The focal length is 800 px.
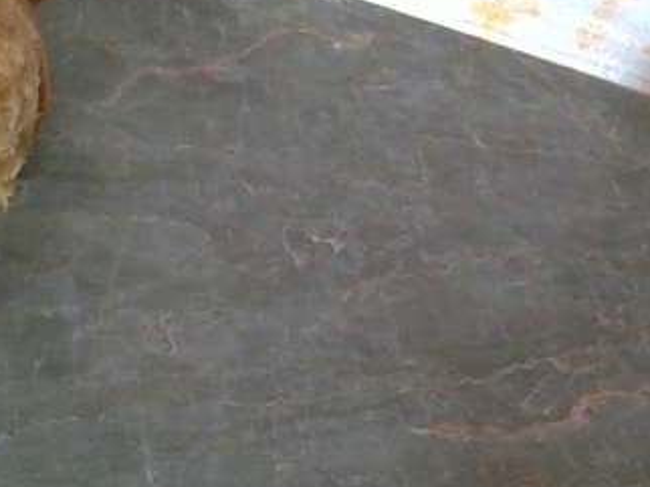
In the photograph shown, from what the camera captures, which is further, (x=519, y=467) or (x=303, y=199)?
(x=303, y=199)

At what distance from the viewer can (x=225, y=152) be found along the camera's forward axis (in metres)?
0.478

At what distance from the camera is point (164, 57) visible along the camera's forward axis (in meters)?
0.509

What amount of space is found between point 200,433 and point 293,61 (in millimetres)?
263

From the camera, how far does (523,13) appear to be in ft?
1.867

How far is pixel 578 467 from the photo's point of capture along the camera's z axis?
413 millimetres

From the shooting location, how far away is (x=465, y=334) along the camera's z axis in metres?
0.444

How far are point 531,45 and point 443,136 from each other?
0.126 m

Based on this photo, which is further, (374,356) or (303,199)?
(303,199)

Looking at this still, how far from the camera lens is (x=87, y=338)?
395 millimetres

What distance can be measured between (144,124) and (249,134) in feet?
0.205

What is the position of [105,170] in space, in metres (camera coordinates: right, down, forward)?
(-0.123, -0.041, 0.452)

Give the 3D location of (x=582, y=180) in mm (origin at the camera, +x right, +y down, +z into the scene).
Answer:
(174, -42, 531)

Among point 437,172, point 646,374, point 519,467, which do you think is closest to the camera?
point 519,467

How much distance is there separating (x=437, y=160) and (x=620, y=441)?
0.670 feet

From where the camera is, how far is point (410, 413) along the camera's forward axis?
410 mm

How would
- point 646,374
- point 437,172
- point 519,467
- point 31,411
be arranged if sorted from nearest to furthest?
point 31,411
point 519,467
point 646,374
point 437,172

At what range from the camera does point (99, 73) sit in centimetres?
49.1

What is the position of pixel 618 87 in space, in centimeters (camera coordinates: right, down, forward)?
(22.3, -11.8, 59.6)

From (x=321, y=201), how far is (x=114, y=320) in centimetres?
14.1

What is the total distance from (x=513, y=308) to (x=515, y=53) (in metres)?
0.223

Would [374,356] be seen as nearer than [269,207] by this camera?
Yes

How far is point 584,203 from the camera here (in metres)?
0.521
